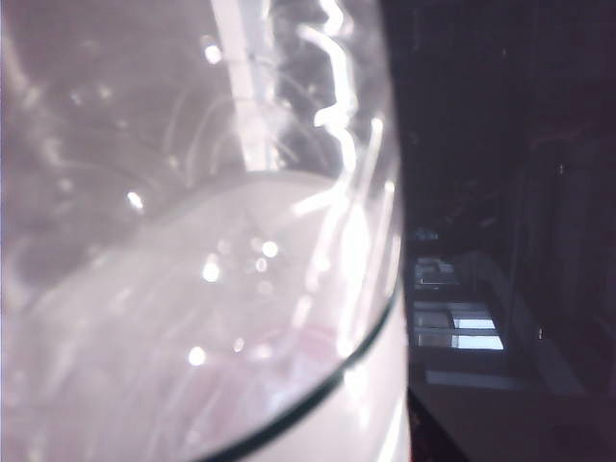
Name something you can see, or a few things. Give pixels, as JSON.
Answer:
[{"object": "bottle", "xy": [193, 289]}]

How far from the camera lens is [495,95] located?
351mm

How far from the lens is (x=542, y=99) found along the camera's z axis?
340mm

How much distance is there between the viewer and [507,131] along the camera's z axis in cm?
34.8

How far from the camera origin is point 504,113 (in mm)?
349

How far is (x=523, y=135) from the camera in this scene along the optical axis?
34.4cm
